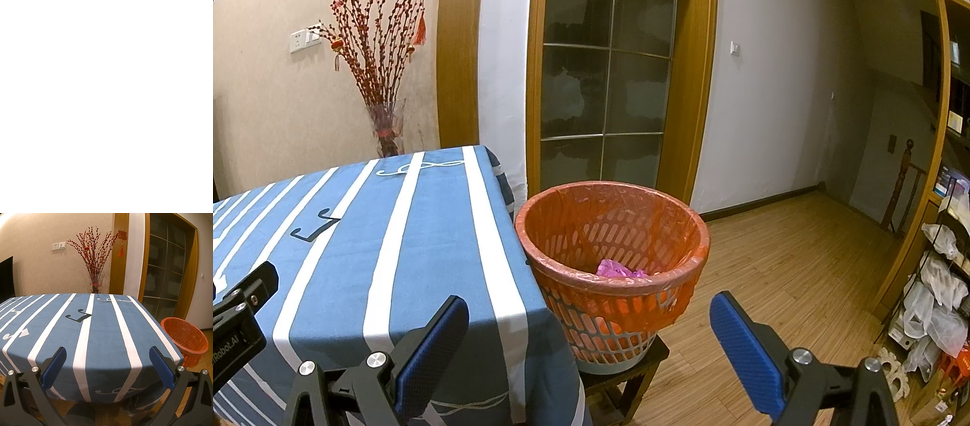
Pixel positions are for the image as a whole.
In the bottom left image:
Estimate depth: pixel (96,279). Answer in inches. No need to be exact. Maybe 30 inches.
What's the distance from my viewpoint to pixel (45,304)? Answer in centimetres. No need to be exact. It's about 49 centimetres away.
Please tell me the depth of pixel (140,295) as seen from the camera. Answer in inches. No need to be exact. Roughly 46 inches from the viewpoint.
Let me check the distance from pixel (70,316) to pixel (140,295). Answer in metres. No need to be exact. I get 0.99 metres.
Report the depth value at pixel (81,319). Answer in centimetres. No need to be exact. Roughly 38 centimetres.
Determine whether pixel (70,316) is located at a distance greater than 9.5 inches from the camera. Yes.
